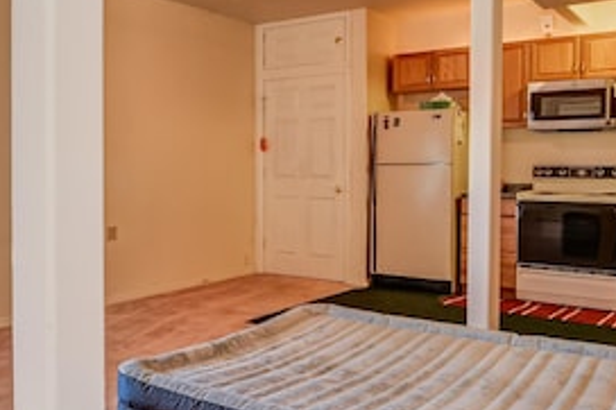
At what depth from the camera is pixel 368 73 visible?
634cm

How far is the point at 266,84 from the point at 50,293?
19.1 feet

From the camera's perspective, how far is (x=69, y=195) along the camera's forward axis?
1116mm

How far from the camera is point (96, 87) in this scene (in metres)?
1.16

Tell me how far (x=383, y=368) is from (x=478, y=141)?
6.24ft

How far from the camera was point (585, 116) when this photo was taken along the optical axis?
5.96m

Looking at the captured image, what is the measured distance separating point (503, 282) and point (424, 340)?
11.0 ft

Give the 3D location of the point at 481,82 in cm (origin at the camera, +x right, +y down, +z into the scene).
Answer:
(95, -72, 408)

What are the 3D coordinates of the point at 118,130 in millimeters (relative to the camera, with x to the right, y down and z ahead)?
(-1531, -603, 5091)

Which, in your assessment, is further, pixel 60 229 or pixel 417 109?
pixel 417 109

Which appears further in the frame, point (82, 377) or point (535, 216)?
point (535, 216)

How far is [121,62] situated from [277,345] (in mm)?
3155

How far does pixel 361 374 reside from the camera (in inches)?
98.7

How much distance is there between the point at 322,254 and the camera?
21.5 feet

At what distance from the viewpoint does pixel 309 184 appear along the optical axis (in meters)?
6.60

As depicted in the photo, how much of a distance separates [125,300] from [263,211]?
2.05m

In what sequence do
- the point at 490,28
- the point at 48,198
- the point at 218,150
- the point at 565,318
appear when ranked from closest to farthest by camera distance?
1. the point at 48,198
2. the point at 490,28
3. the point at 565,318
4. the point at 218,150

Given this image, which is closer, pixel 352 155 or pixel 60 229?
pixel 60 229

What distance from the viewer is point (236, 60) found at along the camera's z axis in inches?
256

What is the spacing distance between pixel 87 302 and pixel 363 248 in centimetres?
537

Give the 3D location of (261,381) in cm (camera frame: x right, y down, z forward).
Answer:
(-17, 60, 230)

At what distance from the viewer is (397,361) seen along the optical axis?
8.97 ft

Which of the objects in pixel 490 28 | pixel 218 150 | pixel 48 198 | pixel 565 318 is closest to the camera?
pixel 48 198
